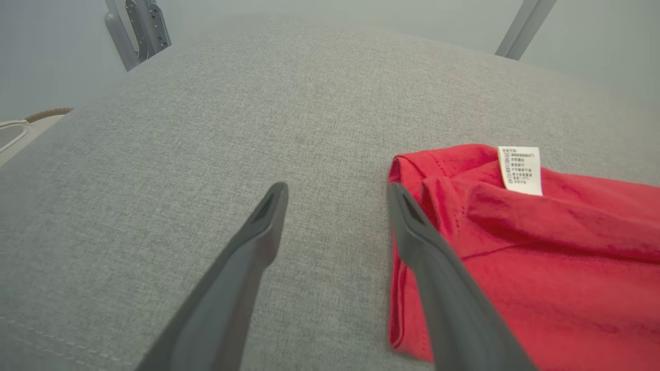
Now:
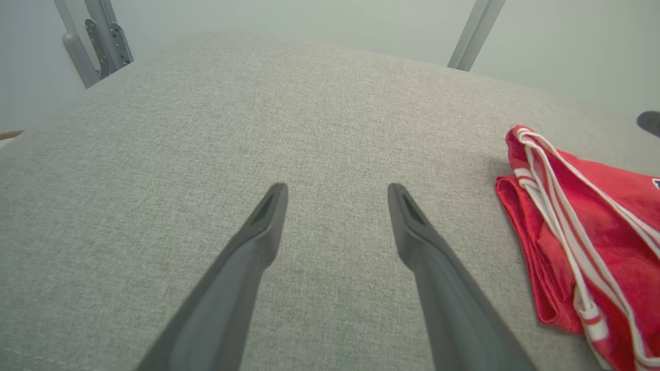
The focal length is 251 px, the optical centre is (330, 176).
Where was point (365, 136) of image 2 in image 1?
[427, 130]
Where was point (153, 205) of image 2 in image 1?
[209, 195]
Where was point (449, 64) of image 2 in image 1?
[498, 51]
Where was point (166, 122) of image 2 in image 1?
[217, 106]
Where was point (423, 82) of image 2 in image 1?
[483, 72]
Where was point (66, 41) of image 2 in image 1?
[107, 21]
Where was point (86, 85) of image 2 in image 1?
[127, 67]
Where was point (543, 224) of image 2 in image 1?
moved
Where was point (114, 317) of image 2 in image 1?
[172, 315]
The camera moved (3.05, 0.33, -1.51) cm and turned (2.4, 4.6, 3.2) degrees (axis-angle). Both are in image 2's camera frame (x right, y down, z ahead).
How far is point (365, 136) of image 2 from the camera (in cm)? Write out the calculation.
Match in image 1: (427, 130)
Lens distortion: small
With the camera's turn undone = (427, 130) rotated by (-2.4, -4.6, -3.2) degrees = (402, 137)
Parallax in x = 402 - 365 = 37 px
Pixels from centre = 402 - 330 = 72 px
Depth = (focal length × move right - pixels from centre × move ahead) / parallax = (251 × 3.05 - 72 × (-1.51)) / 37 = (765.55 - (-108.72)) / 37 = 874.27 / 37 = 23.6 cm
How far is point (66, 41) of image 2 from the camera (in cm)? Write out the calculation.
Match in image 1: (107, 21)
Lens distortion: too large to triangulate
Depth ≈ 55.6 cm
